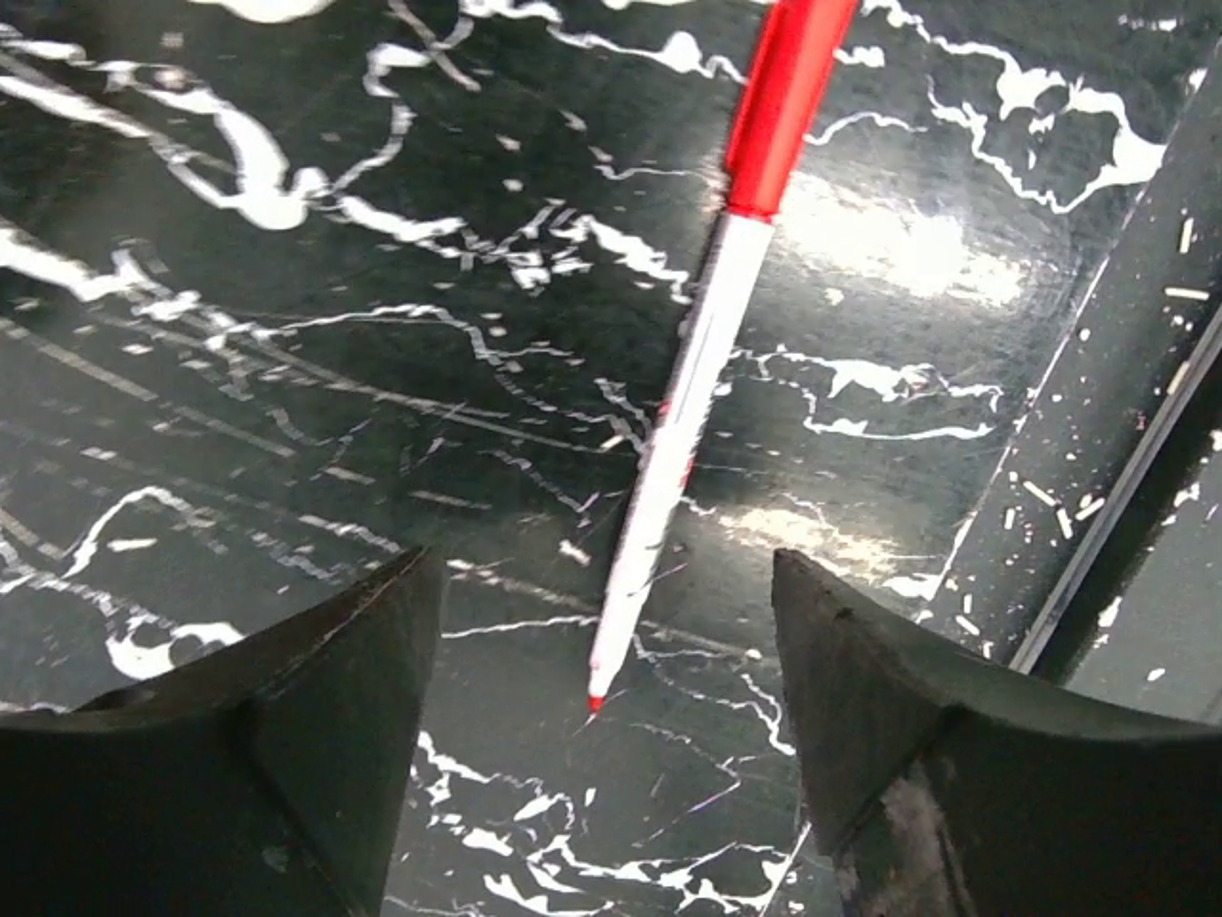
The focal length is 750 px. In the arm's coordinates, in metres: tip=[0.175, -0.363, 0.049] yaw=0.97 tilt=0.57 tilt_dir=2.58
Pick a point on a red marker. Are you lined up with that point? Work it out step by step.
Red marker: at (804, 29)
Spot straight below the gripper: (608, 501)
Error right in the image ≈ 0.036 m
Error up in the image ≈ 0.100 m
Image right, in the arm's axes = (cos(yaw), sin(yaw)) = (cos(0.97), sin(0.97)) = (0.565, 0.825)
Image up, in the arm's axes = (-sin(yaw), cos(yaw)) = (-0.825, 0.565)
Move = error right × image right + error up × image up = 0.036 × (0.565, 0.825) + 0.100 × (-0.825, 0.565) = (-0.062, 0.086) m
Goal = tip + move = (0.175, -0.363) + (-0.062, 0.086) = (0.113, -0.277) m
Length of the move = √((-0.062)² + 0.086²) = 0.106 m
Lined up (within 0.02 m)? 0.106 ≥ 0.02, so no
